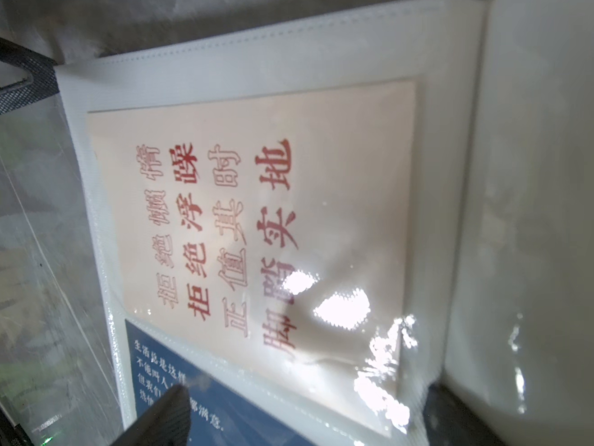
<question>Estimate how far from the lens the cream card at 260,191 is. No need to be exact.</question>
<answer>9 centimeters</answer>
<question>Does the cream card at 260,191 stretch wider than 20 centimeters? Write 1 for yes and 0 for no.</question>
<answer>0</answer>
